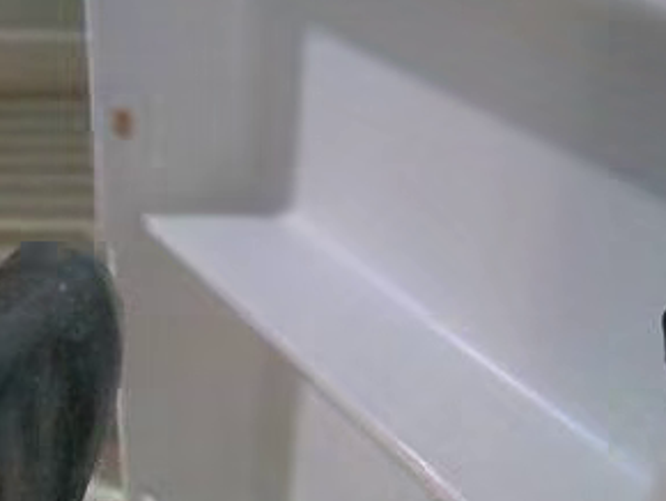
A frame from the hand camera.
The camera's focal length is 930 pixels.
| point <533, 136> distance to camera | 13.4 inches |
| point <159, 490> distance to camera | 22.0 inches |
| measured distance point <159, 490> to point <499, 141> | 12.7 inches |
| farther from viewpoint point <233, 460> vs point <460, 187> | Point <233, 460> |
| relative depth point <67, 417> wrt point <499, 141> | -10.8 inches |
